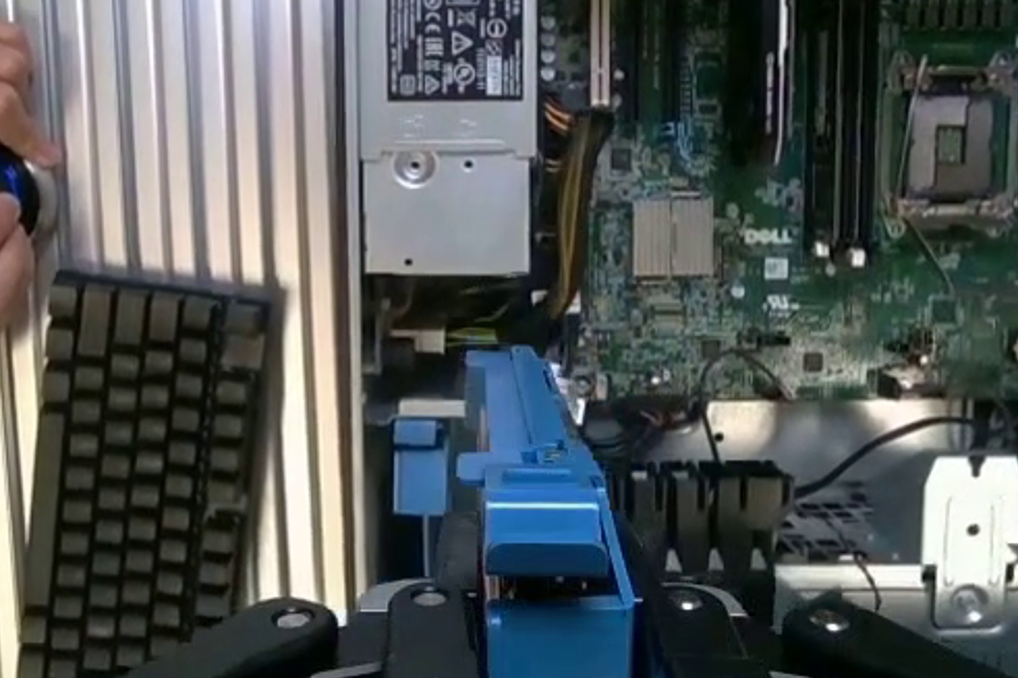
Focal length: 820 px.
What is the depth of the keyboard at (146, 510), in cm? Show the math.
Physical span ≈ 11.6 cm
Edge pixels: (36, 500), (242, 520)
Apparent span = sqrt((242 - 36)^2 + (520 - 500)^2) = 207 px
Depth = focal length * physical span / apparent span = 820 * 11.6 / 207 = 46.0 cm
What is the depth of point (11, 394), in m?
0.491
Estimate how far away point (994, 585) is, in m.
0.390
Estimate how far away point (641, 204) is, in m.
0.448
